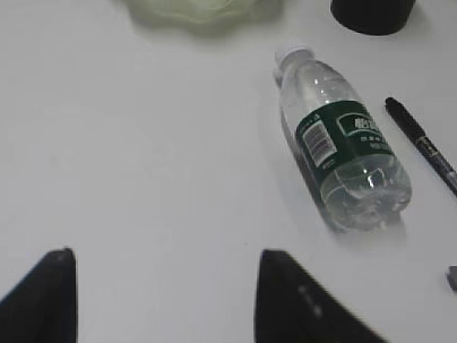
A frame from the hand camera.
To fit around the bottle, the fingers should spread 5.5 centimeters.
Measured from the camera, the bottle is 38.4 centimeters away.
The longest visible dimension of the bottle is 16.3 centimeters.
The distance separating the pen at [403, 118] and the bottle at [362, 182] is roughly 12.8 centimeters.
The range from the camera to the pen is 47.9 centimeters.
